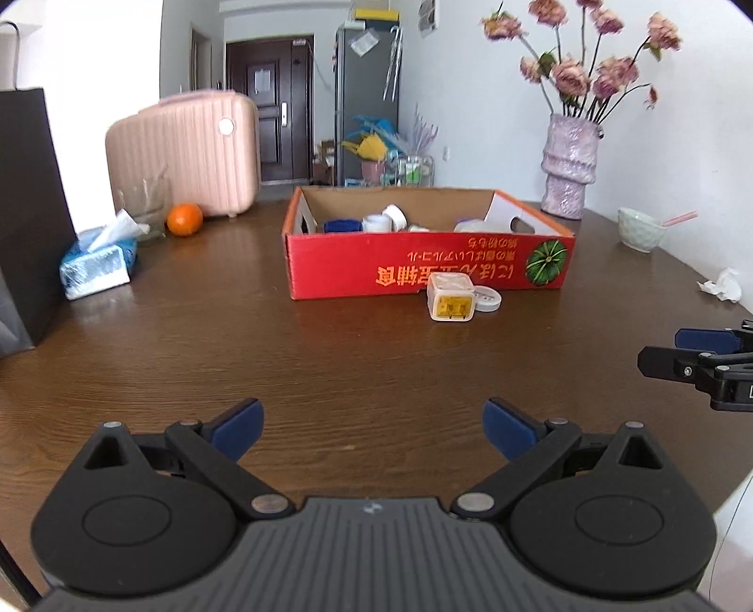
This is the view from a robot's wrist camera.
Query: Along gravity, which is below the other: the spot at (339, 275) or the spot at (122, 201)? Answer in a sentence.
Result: It's the spot at (339, 275).
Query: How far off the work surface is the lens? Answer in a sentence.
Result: It's 179 millimeters up.
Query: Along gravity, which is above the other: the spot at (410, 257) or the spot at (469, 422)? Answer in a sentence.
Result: The spot at (410, 257) is higher.
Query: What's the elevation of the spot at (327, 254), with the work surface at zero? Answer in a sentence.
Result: Its height is 50 millimeters.
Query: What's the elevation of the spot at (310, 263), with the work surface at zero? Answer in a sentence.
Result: Its height is 42 millimeters.
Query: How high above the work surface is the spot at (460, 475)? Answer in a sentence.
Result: It's 0 millimeters up.
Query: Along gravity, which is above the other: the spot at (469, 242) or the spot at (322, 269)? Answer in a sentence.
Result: The spot at (469, 242) is higher.
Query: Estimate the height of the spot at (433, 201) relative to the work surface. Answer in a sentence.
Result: Its height is 44 millimeters.
